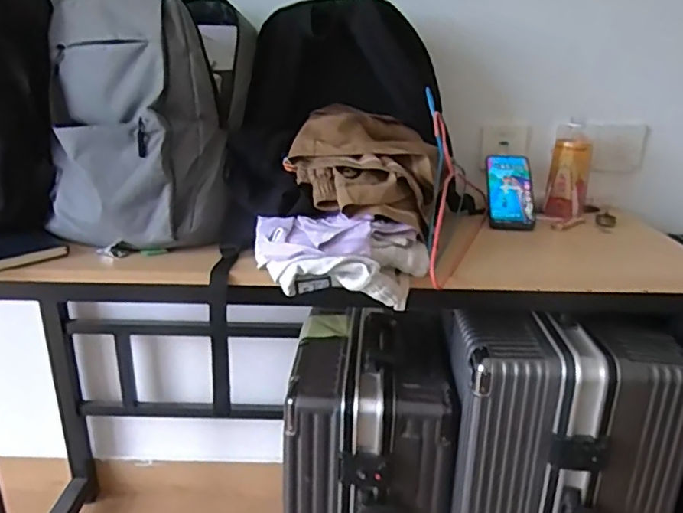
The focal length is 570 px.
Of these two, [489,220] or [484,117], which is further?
[484,117]

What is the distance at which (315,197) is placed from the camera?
779 mm

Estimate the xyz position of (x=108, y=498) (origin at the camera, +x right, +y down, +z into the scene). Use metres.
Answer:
(-0.539, 0.561, 1.312)

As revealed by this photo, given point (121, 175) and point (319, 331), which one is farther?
point (319, 331)

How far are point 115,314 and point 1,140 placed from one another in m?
0.472

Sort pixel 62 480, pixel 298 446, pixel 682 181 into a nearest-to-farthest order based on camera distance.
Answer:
pixel 298 446 → pixel 62 480 → pixel 682 181

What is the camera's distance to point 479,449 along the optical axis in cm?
78.1

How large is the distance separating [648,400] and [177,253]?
2.200 ft

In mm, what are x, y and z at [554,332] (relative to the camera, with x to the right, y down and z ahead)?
(297, 106, 789)

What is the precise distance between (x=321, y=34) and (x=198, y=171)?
0.287 metres

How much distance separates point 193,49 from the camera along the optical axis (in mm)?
778

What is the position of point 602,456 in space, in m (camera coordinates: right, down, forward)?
(0.346, 0.265, 0.752)

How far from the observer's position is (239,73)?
2.897 feet

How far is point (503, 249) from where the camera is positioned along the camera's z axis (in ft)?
2.920

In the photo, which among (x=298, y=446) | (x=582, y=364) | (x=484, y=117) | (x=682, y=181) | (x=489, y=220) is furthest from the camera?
(x=682, y=181)

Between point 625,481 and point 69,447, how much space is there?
1.086 metres

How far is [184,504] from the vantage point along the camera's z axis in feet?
4.246

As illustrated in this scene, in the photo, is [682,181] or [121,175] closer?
[121,175]

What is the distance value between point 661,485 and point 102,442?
3.627 feet

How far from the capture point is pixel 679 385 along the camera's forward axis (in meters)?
0.733

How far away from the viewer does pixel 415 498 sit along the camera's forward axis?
842 mm

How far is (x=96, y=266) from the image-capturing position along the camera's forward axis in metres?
0.789

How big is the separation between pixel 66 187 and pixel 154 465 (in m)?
0.779
